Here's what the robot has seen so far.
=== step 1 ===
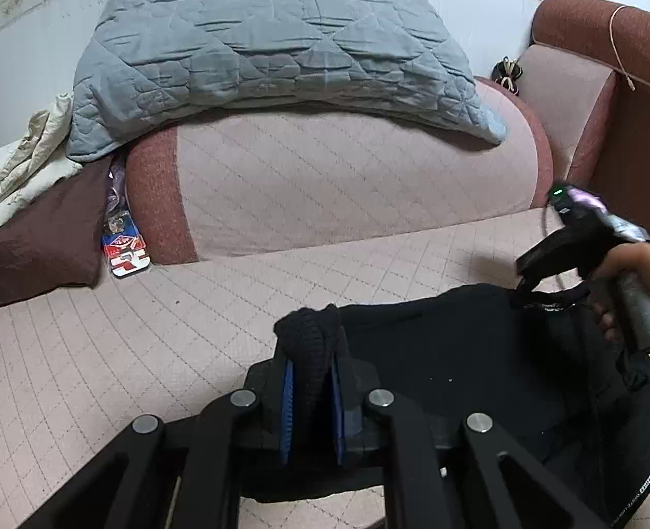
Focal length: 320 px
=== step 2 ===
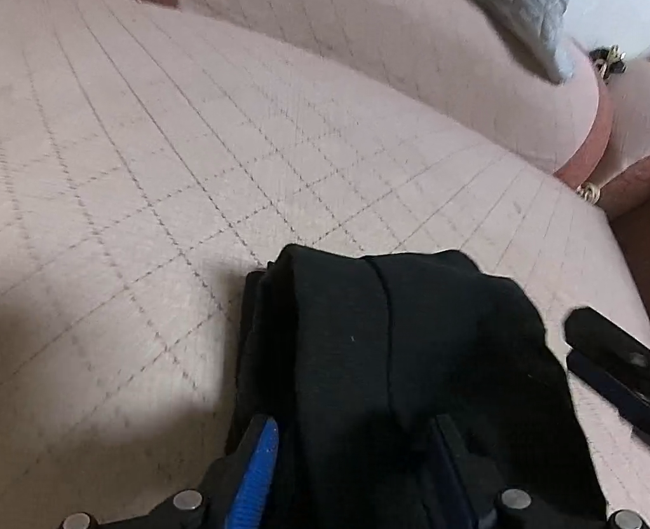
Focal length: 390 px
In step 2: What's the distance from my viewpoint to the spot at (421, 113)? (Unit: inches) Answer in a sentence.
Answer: It's roughly 16.9 in from the lens.
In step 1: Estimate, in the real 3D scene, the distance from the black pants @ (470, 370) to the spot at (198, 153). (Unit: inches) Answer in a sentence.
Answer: The distance is about 15.8 in.
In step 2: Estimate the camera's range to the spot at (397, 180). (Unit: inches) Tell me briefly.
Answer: 12.3 in from the camera.
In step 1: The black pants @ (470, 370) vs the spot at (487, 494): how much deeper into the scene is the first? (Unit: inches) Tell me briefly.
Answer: About 8.4 in further away.
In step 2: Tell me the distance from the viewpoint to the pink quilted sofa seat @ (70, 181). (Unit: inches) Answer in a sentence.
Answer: I'd say 7.0 in.
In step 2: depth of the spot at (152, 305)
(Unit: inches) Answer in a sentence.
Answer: It's roughly 6.5 in from the lens.
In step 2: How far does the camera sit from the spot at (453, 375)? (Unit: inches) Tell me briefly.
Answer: 6.1 in or so.
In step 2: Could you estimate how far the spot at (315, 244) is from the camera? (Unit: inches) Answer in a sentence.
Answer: It's roughly 9.1 in from the lens.
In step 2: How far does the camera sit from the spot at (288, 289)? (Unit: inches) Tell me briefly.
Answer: Maybe 5.8 in.
